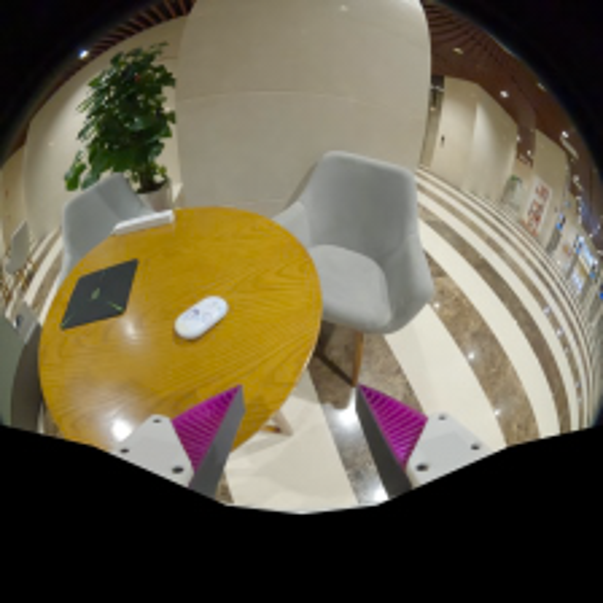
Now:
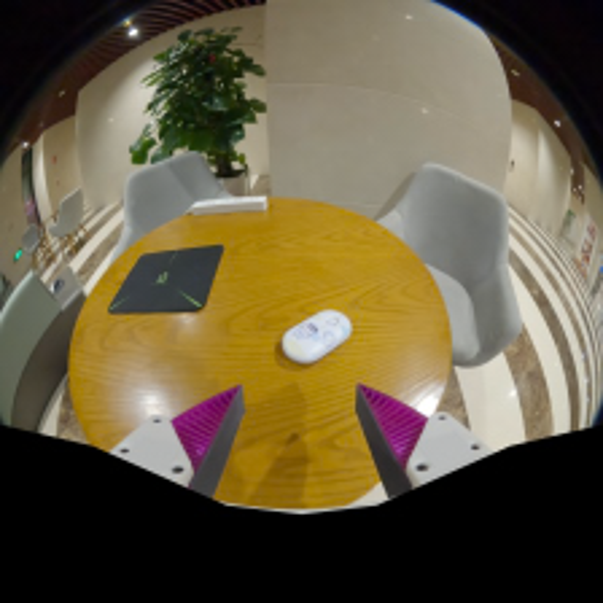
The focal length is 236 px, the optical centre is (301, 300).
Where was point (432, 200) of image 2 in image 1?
[333, 186]
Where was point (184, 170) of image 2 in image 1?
[109, 192]
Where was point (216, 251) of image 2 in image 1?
[133, 265]
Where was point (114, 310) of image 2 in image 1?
[64, 326]
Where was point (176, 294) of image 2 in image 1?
[105, 304]
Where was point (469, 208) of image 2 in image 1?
[372, 187]
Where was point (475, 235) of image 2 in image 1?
[380, 212]
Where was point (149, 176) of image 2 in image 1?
[81, 202]
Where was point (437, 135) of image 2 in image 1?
[340, 124]
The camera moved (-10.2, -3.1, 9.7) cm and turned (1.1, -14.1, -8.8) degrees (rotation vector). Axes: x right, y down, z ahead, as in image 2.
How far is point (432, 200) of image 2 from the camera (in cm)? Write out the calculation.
Same point in image 1: (333, 186)
Lens distortion: too large to triangulate
Depth ≈ 87.5 cm
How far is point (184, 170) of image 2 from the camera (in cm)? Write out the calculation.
Same point in image 1: (109, 192)
Lens distortion: too large to triangulate
Depth ≈ 101.8 cm
